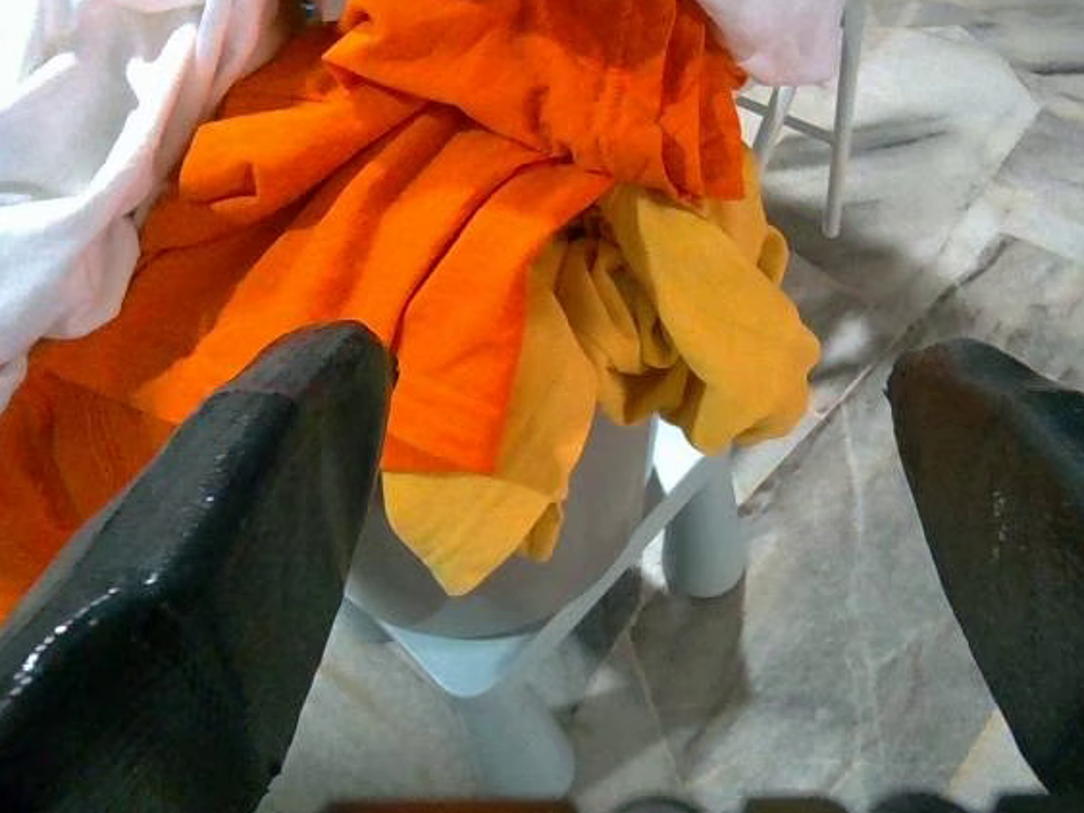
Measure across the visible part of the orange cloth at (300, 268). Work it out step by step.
True span ≈ 12.6 cm
Edges: (184, 164), (498, 446)
Apparent span = √((498 - 184)² + (446 - 164)²) = 422 px
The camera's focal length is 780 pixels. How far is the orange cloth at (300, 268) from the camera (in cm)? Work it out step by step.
Depth = focal length · true span / apparent span = 780 · 12.6 / 422 = 23.3 cm
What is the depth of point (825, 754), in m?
0.722
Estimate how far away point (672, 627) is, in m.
0.803
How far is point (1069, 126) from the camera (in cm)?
128.3
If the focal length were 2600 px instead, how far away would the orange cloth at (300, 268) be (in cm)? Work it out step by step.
Depth = focal length · true span / apparent span = 2600 · 12.6 / 422 = 77.6 cm
